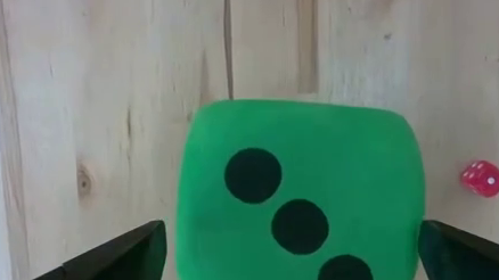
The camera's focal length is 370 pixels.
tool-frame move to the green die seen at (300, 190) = 0 centimeters to the right, 1 centimeter up, 1 centimeter forward.
